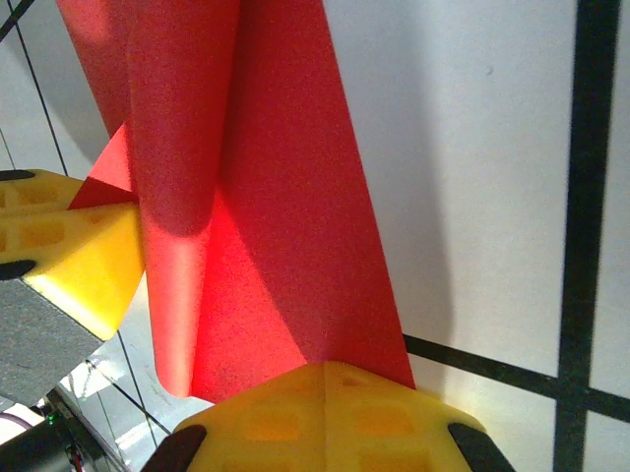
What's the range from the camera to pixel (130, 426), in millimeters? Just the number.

256

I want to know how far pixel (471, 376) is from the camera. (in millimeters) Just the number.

67

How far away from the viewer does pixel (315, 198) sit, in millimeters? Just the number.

76

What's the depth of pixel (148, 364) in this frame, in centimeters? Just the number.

18.7

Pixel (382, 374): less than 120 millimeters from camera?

yes

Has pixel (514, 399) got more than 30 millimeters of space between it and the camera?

yes

